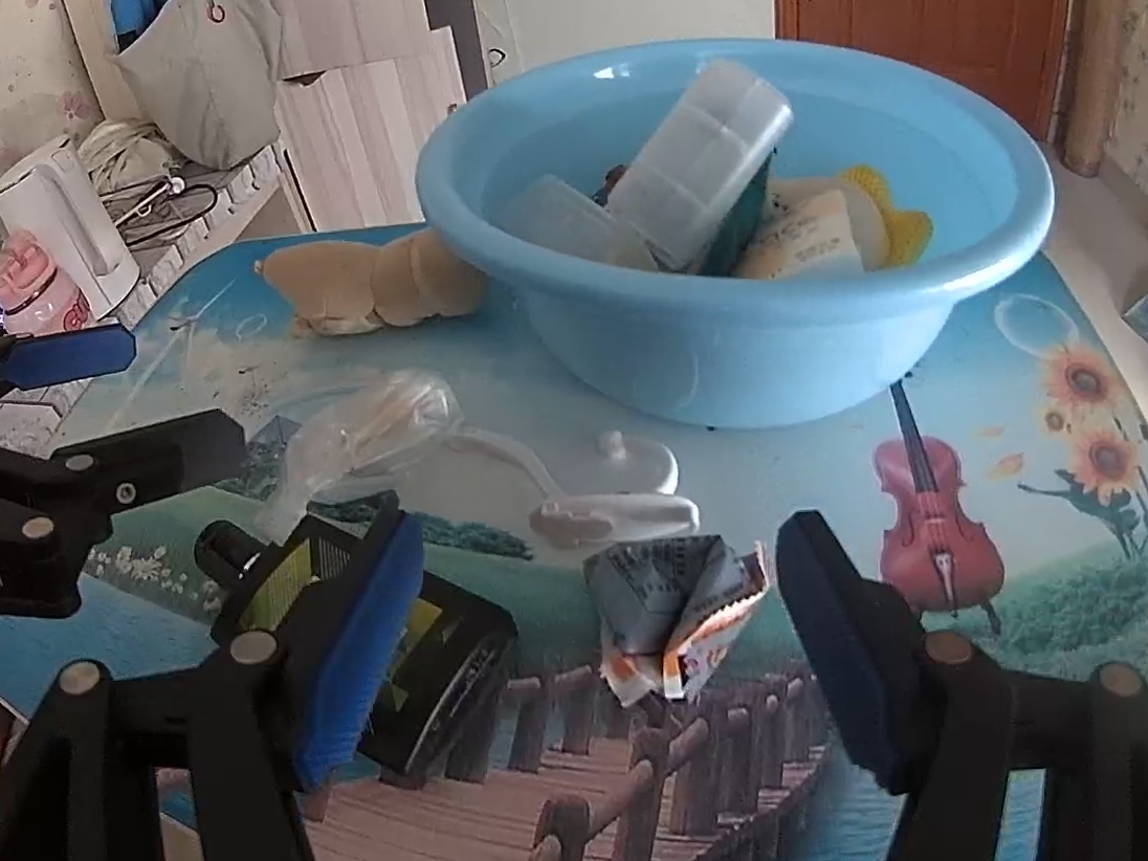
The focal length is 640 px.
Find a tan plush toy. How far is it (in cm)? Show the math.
Location: (373, 287)
Endpoints: (367, 243), (377, 331)
Span in the image = sqrt((377 - 367)**2 + (331 - 243)**2) = 89 px
True span ~ 4.3 cm
Distance from the camera = focal length * true span / span in the image = 640 * 4.3 / 89 = 30.9 cm
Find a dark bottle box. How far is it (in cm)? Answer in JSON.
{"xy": [453, 670], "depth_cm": 15.4}
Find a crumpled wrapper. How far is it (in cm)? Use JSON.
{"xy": [677, 612], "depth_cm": 16.1}
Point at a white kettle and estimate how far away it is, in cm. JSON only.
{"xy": [69, 235], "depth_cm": 52.4}
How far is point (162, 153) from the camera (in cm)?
85.1
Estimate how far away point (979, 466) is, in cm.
21.1
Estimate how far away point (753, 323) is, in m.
0.149
